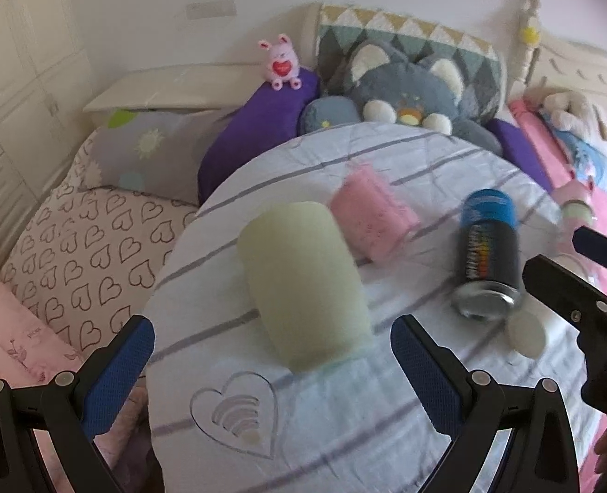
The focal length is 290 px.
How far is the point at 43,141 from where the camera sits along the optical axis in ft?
3.308

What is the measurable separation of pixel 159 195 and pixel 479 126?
105.8cm

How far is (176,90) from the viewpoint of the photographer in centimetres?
98.3

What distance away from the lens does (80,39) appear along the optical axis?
0.948m

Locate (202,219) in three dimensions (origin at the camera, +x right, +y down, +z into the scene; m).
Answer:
(-0.104, -0.028, 0.282)

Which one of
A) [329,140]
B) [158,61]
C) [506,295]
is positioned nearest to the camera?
[506,295]

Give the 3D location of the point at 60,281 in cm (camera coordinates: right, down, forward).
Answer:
(-77.5, 12.4, 66.8)

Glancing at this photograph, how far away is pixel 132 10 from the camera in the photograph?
85.8cm

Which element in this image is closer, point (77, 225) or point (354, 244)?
point (354, 244)

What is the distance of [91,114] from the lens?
1024 millimetres

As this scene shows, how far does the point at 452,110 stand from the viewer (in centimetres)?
71.4

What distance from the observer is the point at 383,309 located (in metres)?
0.229

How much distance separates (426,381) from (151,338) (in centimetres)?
10.3

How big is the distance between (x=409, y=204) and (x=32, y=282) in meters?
1.121

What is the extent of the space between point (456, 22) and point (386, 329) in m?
1.129

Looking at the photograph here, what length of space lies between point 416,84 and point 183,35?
1079 millimetres

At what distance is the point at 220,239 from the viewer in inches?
10.28

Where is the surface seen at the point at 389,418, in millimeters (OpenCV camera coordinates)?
(67, 127, 178)

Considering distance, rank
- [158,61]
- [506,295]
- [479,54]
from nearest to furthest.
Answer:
1. [506,295]
2. [479,54]
3. [158,61]

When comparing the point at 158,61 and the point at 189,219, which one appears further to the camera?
the point at 158,61

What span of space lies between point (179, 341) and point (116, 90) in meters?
1.478

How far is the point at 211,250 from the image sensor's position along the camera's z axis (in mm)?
254

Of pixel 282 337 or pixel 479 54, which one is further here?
pixel 479 54
